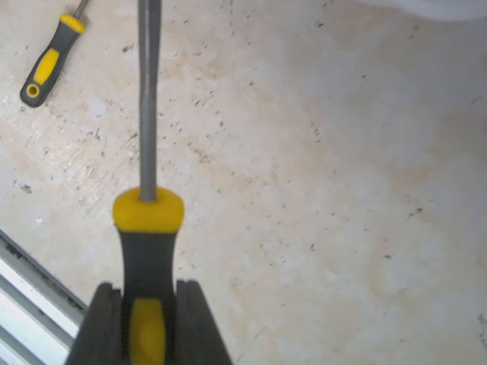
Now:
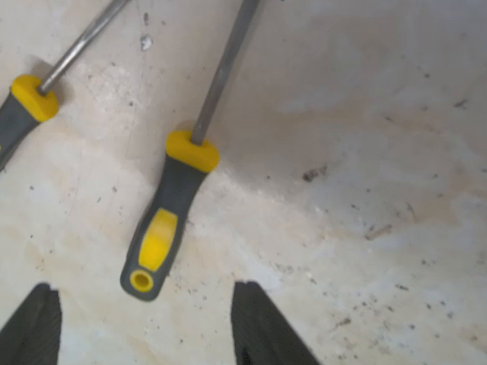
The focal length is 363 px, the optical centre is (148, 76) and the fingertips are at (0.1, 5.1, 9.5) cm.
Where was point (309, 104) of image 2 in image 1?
[130, 12]
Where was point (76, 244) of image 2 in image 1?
out of view
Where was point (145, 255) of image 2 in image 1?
[38, 75]
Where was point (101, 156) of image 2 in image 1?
[23, 26]
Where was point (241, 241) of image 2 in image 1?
[89, 84]
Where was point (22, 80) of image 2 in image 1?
out of view
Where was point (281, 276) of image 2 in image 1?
[106, 107]
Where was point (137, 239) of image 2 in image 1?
[35, 65]
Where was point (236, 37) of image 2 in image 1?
out of view
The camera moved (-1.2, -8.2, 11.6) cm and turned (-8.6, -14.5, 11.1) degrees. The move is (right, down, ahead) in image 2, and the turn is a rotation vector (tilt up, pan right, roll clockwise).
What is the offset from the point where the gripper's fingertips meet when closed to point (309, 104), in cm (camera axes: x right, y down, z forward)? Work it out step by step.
In image 1: (130, 12)
Lens distortion: small
Without the rotation = (130, 12) rotated by (8.6, 14.5, -11.1) degrees = (205, -52)
Shift in y = -52 - 104 = -156 px
Pixels from centre = -52 - 76 = -128 px
Depth = (focal length * move down - pixels from centre * move ahead) / shift = (363 * (-8.2) - (-128) * 11.6) / (-156) = (-2976.6 - (-1484.8)) / (-156) = -1491.8 / (-156) = 9.6 cm
Right of the camera = (x - centre x) * depth / focal length = (309 - 148) * 9.6 / 363 = 4.3 cm
Down from the camera = (y - centre y) * depth / focal length = (104 - 76) * 9.6 / 363 = 0.7 cm
Offset = (right, down, depth) - fingertips = (4.3, 0.7, 9.6) - (0.1, 5.1, 9.5) = (4.2, -4.4, 0.1) cm
Between the fingers? no
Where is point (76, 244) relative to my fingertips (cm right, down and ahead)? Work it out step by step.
In image 1: out of view, so can't triangulate
Depth: about 14.3 cm
Right of the camera: about -2.8 cm
Down from the camera: about 6.2 cm
Offset = (right, down, depth) - fingertips = (-2.8, 6.2, 14.3) - (0.1, 5.1, 9.5) = (-2.9, 1.1, 4.8) cm
Between the fingers? no
